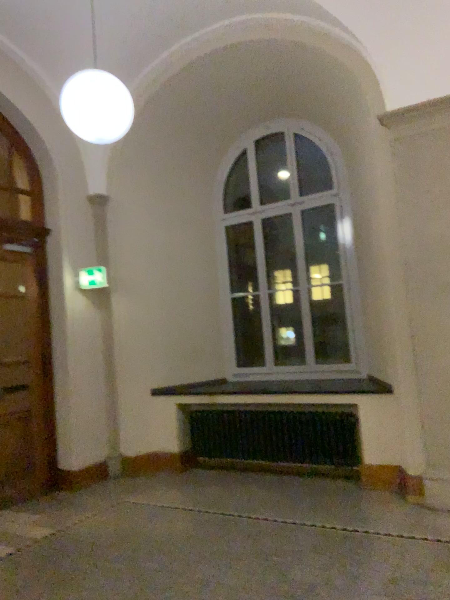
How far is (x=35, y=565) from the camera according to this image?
11.3 ft

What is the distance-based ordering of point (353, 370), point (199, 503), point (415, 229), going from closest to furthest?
point (415, 229)
point (199, 503)
point (353, 370)

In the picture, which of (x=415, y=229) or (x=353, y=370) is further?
(x=353, y=370)

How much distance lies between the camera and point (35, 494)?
4.89 metres

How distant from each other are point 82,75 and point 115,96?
0.82 feet

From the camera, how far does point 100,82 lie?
11.3 ft

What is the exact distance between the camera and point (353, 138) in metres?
4.56

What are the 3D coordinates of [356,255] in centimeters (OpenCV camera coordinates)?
(129, -37, 492)

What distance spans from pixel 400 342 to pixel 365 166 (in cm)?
160

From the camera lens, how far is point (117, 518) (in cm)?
418

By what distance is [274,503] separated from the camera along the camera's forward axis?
13.8 feet

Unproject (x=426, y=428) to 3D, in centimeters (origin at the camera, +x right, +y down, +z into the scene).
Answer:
(156, 104, 387)

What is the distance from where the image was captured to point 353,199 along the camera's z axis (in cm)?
474

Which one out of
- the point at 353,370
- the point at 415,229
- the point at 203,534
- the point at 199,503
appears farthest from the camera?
the point at 353,370

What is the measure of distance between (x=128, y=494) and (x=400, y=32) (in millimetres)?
4705

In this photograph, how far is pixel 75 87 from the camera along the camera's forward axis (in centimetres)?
338

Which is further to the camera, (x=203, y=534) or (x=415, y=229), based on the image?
(x=415, y=229)

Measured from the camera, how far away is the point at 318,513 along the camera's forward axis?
3.96 metres

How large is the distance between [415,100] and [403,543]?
338cm

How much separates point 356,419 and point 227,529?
1.72 metres

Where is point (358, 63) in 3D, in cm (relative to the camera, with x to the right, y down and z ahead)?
(117, -200, 436)

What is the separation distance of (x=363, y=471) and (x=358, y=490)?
0.98ft
